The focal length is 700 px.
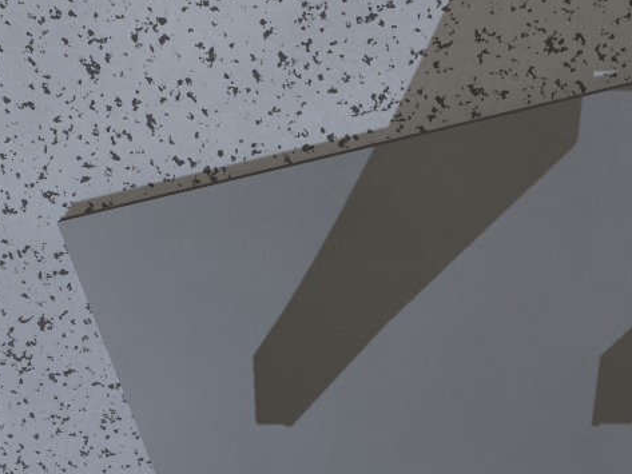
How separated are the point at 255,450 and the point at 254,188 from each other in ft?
0.155

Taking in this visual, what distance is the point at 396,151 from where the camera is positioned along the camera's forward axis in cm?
10.3

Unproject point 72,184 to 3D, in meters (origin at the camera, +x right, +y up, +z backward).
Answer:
(-0.038, 0.008, -0.111)

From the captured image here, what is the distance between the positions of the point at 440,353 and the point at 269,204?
37mm

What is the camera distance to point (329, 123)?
0.105 m

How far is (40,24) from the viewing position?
102mm

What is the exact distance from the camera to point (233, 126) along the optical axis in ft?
0.347

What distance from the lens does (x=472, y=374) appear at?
0.115 metres

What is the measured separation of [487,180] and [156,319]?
5.7 cm

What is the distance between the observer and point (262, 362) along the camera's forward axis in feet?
0.383

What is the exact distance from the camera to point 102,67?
10.4 centimetres

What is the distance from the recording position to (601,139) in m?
0.101

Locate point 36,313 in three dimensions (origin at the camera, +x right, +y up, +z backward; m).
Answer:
(-0.046, -0.013, -0.119)

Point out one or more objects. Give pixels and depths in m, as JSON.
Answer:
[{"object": "tile", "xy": [429, 326], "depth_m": 0.113}]

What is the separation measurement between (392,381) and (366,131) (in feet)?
0.138
